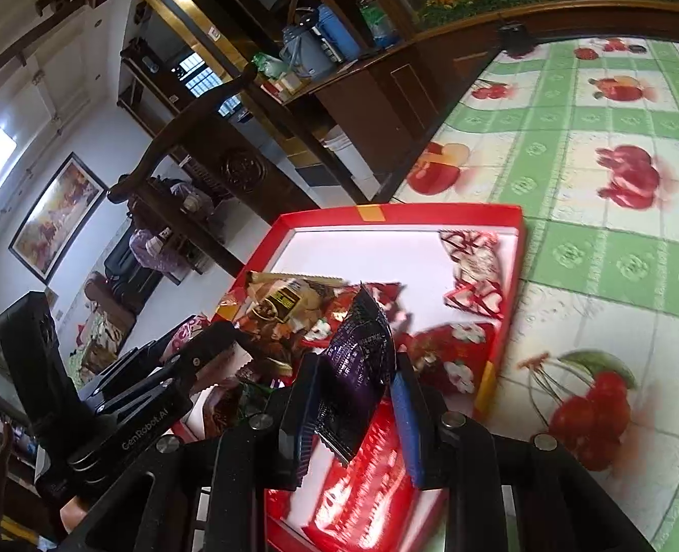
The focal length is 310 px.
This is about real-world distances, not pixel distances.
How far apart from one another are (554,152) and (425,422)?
0.285m

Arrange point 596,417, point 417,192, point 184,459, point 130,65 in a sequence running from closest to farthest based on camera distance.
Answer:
point 184,459, point 596,417, point 417,192, point 130,65

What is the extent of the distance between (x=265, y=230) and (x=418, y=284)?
2.456 meters

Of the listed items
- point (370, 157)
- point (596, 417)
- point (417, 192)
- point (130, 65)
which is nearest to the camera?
point (596, 417)

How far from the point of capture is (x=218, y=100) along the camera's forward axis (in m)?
0.566

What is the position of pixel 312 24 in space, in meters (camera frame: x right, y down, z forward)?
(-0.162, -1.349, 1.279)

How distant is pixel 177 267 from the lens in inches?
117.49

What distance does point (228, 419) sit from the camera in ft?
0.692

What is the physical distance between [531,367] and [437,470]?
0.410 ft

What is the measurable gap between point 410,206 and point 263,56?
6.210 feet

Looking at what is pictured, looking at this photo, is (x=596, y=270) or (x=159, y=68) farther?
(x=159, y=68)

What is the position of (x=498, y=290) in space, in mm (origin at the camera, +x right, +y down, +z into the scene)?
(99, 9, 178)

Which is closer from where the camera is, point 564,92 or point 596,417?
point 596,417

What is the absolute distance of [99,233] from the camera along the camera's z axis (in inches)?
138.49

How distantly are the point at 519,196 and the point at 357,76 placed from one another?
1.325 m

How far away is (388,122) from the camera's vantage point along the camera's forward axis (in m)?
1.396

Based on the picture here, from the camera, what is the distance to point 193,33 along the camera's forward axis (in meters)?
1.509

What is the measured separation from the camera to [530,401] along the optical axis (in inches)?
5.48

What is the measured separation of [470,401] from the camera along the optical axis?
13.4 cm

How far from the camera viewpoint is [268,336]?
22.6 centimetres

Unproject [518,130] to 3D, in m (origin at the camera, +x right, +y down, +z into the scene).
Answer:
(0.196, -0.162, 0.278)

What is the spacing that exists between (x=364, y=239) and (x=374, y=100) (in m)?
1.311

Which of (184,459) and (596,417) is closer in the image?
(184,459)
